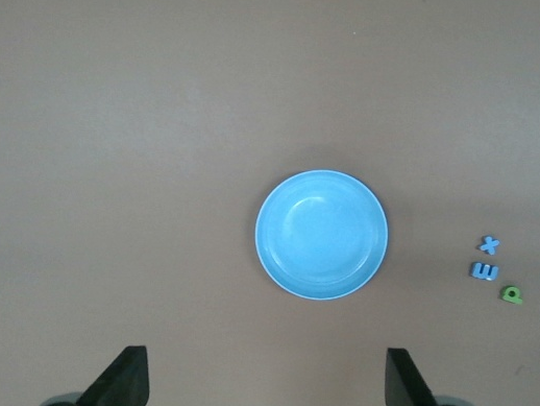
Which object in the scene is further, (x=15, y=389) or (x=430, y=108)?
(x=15, y=389)

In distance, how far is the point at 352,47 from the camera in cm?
60.4

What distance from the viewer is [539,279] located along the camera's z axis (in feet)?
2.022

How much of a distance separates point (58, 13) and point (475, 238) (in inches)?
28.49

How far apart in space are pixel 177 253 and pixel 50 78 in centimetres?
32.8

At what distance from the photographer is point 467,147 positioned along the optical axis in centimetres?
60.5

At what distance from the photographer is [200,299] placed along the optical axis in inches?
25.81

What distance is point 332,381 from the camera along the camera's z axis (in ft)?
2.149

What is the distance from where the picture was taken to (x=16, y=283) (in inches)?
26.51

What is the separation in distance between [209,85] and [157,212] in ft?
0.695

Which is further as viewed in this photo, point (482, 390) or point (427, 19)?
point (482, 390)

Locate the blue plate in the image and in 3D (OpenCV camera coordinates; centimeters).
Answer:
[322,235], at (8.2, 5.1, 62.6)

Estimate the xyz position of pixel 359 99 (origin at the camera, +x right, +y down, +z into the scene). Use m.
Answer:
(0.135, -0.156, 0.610)

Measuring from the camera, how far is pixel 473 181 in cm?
60.9

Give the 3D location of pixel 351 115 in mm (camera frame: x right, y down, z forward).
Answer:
(125, -133, 612)

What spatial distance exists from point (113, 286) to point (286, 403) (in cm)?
34.6

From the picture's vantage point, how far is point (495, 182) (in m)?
0.607
